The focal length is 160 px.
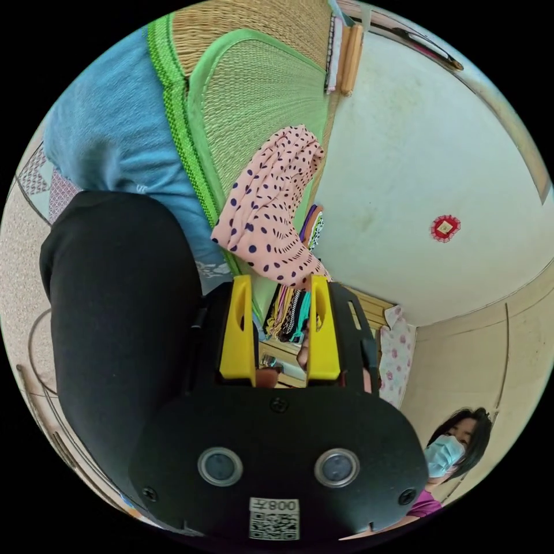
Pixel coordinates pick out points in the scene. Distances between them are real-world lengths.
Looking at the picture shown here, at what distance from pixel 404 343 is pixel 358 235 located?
7.184 ft

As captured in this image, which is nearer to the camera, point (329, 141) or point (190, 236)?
point (190, 236)

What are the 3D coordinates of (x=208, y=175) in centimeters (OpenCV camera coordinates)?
(-7.0, -10.4, 13.2)

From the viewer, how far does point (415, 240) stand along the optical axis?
135.4 cm

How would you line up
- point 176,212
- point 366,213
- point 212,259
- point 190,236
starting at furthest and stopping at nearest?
point 366,213, point 212,259, point 190,236, point 176,212

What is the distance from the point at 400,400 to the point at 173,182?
11.443 feet

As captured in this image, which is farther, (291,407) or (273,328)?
(273,328)

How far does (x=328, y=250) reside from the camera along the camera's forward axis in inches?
84.29

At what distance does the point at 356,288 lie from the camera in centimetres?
267.8

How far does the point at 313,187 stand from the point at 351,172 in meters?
0.39

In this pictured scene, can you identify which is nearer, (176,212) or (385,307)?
(176,212)

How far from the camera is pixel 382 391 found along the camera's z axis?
185.1 cm

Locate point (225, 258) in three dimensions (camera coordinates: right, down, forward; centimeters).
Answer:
(-8.7, -3.7, 25.8)

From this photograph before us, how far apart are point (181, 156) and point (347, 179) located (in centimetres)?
149.2

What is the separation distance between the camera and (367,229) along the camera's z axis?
156.2cm

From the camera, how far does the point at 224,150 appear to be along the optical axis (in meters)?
0.14

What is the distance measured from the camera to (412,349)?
2.39m

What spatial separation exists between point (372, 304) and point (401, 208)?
1.87m

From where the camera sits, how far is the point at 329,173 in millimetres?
1196

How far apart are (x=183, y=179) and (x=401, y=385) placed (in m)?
3.37

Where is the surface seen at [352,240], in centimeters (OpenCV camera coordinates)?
(87.4, -48.8, 178.8)

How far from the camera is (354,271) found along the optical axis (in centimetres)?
229.8

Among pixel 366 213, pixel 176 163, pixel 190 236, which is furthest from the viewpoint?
pixel 366 213
